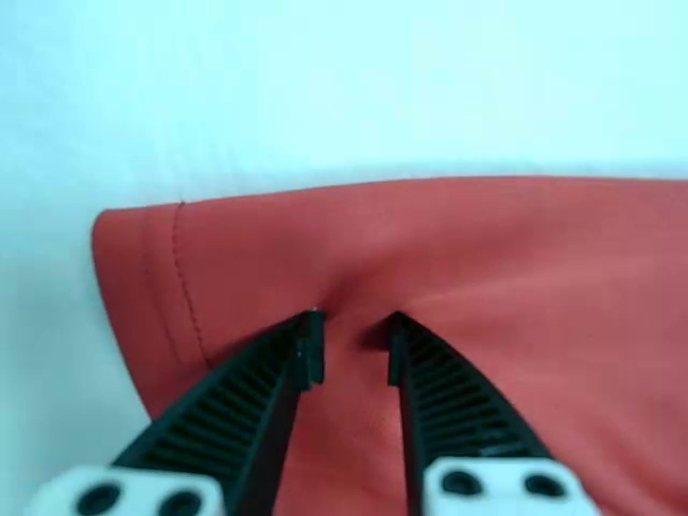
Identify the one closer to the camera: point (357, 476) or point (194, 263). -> point (194, 263)
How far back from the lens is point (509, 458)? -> 8.1 centimeters
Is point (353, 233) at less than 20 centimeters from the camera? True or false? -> true
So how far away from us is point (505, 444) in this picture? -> 8.5 centimeters
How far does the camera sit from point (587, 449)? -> 15.9 centimeters
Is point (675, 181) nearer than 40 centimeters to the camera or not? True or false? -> true
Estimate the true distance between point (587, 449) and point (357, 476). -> 7.6 centimeters
